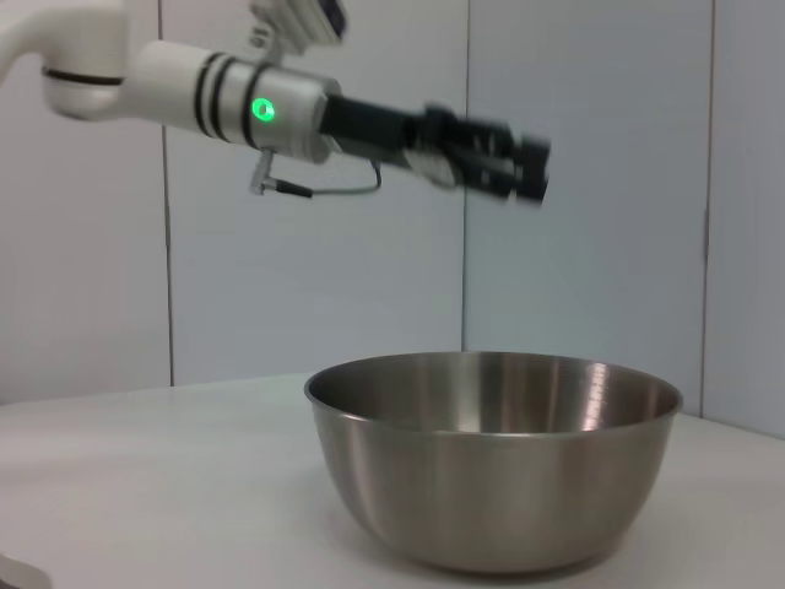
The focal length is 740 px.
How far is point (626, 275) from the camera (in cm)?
76.6
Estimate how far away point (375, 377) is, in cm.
51.7
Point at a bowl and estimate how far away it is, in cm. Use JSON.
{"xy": [481, 463], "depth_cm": 35.2}
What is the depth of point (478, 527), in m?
0.365
